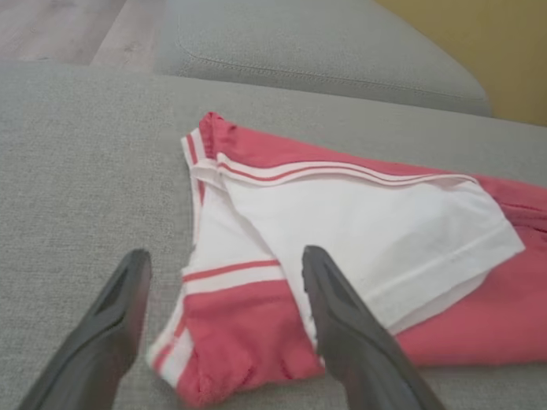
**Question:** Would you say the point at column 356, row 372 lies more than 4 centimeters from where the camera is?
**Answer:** yep

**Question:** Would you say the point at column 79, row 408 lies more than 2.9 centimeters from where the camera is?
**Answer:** yep

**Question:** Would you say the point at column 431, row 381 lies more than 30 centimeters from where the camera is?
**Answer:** nope

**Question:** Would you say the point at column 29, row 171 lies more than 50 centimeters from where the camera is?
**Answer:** nope

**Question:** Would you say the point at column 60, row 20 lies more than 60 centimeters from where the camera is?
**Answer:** yep

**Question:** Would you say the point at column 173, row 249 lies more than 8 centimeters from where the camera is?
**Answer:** yep

